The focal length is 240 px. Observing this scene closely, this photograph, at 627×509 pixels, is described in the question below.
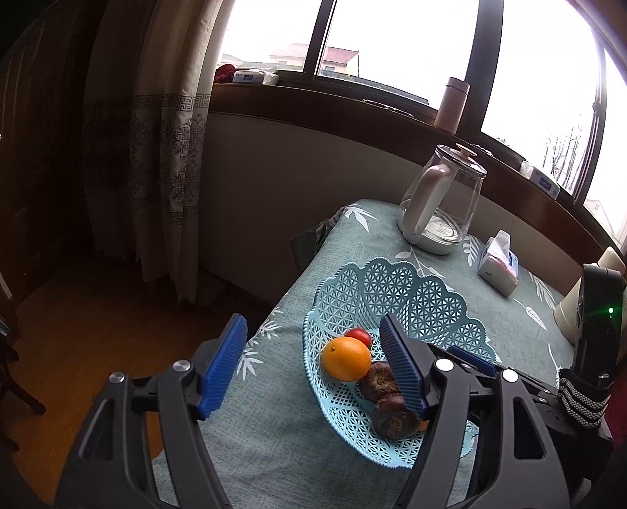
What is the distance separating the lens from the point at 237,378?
182 mm

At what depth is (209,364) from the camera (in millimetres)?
77

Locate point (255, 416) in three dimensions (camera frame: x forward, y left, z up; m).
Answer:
(0.156, 0.044, -0.126)

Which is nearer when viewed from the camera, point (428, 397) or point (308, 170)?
point (428, 397)

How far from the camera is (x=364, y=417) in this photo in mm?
171

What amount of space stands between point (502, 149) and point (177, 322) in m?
1.439

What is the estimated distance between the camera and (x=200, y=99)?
583 millimetres

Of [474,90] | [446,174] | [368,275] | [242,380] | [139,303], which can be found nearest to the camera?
[242,380]

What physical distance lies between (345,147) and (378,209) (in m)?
0.234

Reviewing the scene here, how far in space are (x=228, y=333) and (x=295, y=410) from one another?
11.7 cm

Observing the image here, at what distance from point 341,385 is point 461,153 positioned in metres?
0.428

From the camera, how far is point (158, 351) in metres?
0.811

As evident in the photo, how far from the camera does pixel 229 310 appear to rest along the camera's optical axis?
106.5 centimetres

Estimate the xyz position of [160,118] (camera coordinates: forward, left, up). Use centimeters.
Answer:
(63.6, 54.4, 49.6)

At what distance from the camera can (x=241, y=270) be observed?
3.348 ft

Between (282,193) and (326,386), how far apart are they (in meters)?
0.671

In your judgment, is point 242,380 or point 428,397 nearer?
point 428,397

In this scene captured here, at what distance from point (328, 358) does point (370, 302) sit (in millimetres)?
100

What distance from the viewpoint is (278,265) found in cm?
91.8

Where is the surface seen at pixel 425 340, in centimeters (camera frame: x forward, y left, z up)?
(25.0, -13.6, -9.9)

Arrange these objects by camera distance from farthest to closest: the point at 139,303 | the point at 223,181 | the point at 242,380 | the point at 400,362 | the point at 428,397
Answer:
the point at 139,303, the point at 223,181, the point at 242,380, the point at 400,362, the point at 428,397

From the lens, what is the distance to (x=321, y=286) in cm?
20.2

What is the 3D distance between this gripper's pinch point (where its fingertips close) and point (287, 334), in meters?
0.108

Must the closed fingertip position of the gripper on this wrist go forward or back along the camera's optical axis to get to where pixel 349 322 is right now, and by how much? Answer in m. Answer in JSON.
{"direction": "forward", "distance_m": 0.109}

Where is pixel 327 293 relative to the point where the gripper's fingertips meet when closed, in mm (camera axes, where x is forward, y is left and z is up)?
(84, -15, 2)

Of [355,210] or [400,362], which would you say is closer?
[400,362]

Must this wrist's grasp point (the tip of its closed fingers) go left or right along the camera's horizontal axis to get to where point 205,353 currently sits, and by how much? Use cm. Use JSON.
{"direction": "left", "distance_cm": 4.2}
